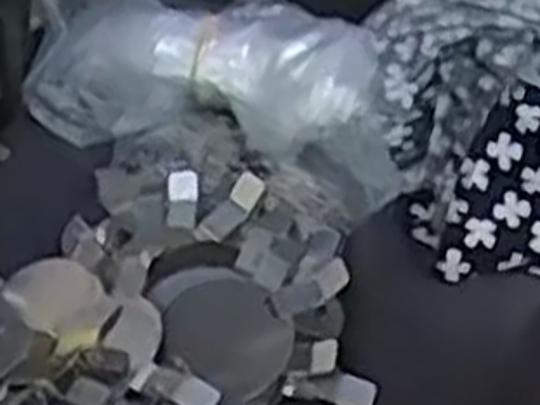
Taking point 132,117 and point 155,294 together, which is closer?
point 155,294

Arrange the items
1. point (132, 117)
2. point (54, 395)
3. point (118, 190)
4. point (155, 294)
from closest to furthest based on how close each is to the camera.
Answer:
1. point (54, 395)
2. point (155, 294)
3. point (118, 190)
4. point (132, 117)

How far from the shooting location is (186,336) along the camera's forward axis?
523 mm

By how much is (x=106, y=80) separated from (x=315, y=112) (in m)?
0.126

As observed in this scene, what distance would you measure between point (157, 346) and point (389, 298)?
0.134m

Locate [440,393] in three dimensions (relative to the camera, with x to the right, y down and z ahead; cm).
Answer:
(8.3, 9.3, 63.3)

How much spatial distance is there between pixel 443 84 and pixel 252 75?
0.325 feet

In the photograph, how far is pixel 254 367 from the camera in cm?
51.6

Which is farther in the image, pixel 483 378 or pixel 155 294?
pixel 483 378

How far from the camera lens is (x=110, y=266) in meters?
0.560

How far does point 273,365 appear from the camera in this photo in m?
0.516

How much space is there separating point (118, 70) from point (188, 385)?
255 millimetres

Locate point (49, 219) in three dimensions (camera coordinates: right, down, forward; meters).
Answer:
(-0.111, 0.009, 0.667)

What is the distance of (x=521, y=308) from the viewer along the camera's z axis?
623 millimetres

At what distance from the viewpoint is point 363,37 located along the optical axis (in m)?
0.671

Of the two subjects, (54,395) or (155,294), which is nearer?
(54,395)

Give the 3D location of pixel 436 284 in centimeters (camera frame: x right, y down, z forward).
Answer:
(7.8, 3.8, 60.5)

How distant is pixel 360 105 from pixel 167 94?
109 mm

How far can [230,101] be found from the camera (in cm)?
68.7

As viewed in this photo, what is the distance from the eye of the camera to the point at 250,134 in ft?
2.180

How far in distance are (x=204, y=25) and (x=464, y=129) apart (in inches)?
6.48

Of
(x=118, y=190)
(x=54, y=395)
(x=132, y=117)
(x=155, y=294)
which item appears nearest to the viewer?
(x=54, y=395)

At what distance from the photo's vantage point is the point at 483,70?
24.55 inches
